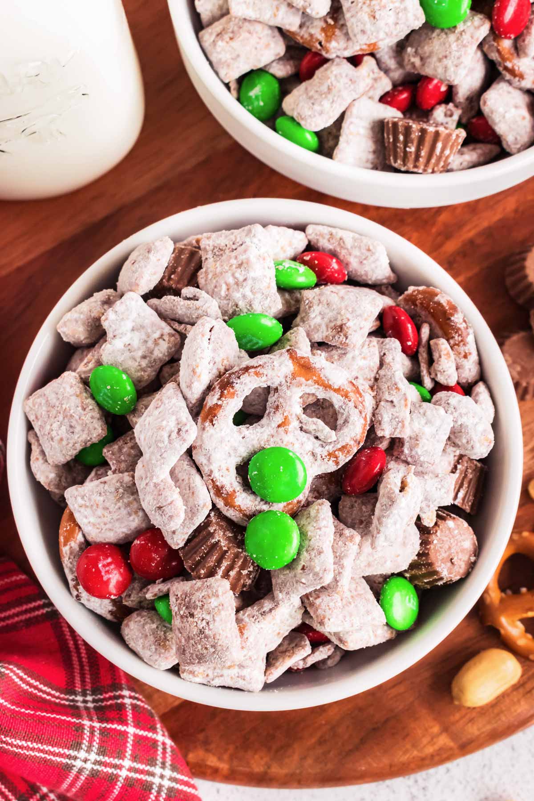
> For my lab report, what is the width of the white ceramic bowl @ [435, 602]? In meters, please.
The white ceramic bowl @ [435, 602]: about 0.143 meters.
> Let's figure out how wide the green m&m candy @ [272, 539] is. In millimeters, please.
15 millimeters wide.
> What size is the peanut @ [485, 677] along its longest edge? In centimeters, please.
I'd guess 2.3 centimeters.
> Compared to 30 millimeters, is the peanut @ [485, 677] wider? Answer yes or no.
no
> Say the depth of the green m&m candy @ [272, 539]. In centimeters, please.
Approximately 27.7 centimeters.
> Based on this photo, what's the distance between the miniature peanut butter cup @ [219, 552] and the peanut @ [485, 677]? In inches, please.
My estimate is 4.2 inches.
